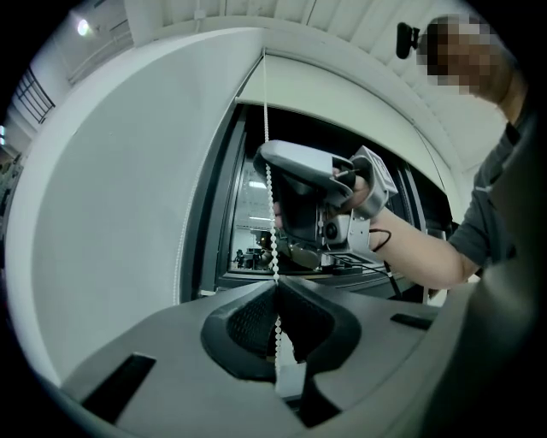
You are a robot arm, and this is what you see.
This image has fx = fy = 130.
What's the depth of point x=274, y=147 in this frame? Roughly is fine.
12 centimeters
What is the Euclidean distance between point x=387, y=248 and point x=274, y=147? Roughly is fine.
19 centimeters
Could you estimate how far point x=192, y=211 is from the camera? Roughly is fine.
25 centimeters
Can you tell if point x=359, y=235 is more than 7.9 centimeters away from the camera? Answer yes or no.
Yes
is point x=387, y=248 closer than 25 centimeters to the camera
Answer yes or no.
Yes
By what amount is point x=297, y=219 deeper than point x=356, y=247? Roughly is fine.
4 centimeters
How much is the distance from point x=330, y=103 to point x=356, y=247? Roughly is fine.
63 centimeters
